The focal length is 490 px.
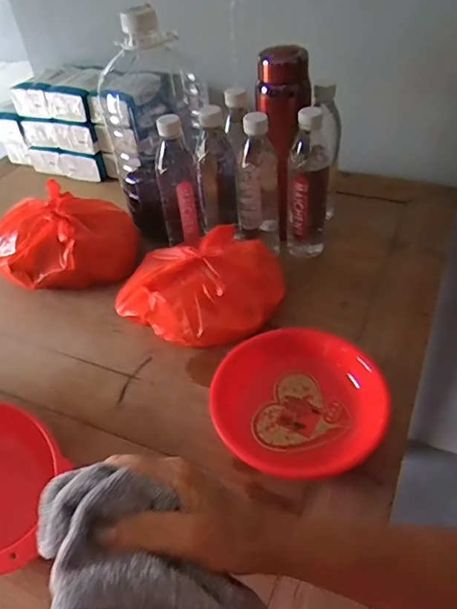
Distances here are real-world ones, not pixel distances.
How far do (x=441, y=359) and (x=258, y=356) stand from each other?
0.805 m

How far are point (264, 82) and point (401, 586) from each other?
1.947 ft

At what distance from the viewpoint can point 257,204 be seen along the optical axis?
0.779 metres

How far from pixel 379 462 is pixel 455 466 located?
1.029 metres

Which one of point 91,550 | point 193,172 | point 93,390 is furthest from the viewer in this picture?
point 193,172

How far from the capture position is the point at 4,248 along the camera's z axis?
2.413 ft

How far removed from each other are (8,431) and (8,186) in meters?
0.660

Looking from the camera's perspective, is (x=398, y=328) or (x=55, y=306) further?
(x=55, y=306)

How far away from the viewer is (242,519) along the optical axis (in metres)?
0.291

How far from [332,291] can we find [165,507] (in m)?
0.463

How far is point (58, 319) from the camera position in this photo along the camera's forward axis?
2.303 ft

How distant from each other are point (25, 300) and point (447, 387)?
1051 millimetres

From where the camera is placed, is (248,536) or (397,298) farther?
(397,298)

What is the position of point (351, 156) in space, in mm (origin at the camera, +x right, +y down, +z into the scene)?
(315, -380, 1251)

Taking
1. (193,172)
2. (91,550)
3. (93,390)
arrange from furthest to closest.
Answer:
(193,172), (93,390), (91,550)

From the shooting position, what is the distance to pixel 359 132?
1148 mm

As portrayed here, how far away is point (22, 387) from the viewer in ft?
2.039

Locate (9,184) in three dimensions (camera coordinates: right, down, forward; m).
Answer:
(-0.463, -0.253, 1.024)

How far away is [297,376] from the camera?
1.920 feet

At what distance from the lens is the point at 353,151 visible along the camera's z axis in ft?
4.046

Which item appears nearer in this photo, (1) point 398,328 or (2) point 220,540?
(2) point 220,540

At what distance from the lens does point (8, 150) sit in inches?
41.67

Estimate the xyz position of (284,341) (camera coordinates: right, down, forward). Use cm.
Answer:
(6.9, 4.5, 59.7)
